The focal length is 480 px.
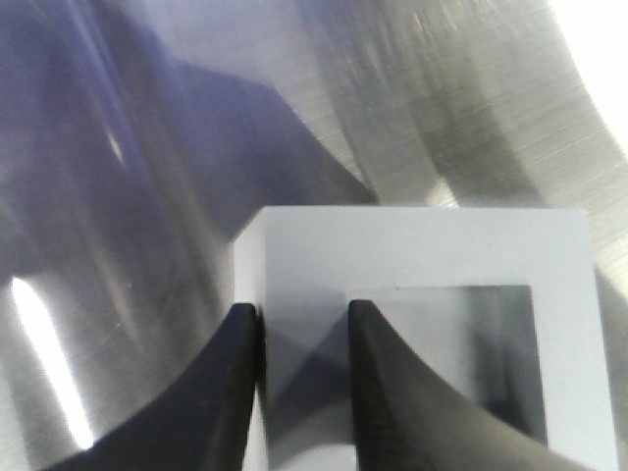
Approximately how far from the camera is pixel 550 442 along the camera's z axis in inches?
4.68

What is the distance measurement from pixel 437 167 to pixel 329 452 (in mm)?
136

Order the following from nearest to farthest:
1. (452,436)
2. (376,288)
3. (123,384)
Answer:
(452,436)
(376,288)
(123,384)

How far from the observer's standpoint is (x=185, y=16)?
0.204 m

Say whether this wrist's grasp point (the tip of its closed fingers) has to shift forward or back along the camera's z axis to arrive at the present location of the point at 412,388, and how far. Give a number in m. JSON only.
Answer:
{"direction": "back", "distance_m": 0.040}

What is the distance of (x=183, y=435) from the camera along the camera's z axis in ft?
0.217

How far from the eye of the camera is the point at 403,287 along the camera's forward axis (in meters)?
0.115

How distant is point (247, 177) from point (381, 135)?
6.0 centimetres

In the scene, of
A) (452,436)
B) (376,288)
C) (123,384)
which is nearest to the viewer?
(452,436)

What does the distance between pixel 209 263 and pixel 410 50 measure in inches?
5.00

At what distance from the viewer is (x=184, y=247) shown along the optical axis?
196 millimetres

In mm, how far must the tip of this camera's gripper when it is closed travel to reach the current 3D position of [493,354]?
53

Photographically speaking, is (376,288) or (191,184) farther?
(191,184)

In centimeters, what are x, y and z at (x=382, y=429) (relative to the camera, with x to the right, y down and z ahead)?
(1.4, 3.7, 8.5)

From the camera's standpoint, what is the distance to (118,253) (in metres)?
0.192

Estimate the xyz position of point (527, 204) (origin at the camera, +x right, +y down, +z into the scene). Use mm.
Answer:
(98, -5, 214)

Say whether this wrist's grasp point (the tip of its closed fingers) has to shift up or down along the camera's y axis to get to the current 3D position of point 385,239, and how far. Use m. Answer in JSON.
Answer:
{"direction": "up", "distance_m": 0.024}

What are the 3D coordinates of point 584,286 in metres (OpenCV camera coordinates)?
(0.069, 0.017, 0.120)

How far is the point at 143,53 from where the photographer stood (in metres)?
0.200

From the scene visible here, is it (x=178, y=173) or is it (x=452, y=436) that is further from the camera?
(x=178, y=173)

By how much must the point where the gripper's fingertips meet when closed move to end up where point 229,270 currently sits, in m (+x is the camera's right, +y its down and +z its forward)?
(-0.030, -0.008, 0.076)

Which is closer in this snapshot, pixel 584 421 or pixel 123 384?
pixel 584 421

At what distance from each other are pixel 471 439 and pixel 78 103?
0.187 meters

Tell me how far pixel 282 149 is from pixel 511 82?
0.354 feet

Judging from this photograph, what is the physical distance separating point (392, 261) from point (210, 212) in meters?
0.104

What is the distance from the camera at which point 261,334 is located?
113 mm

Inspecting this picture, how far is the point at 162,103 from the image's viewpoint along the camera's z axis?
0.200 meters
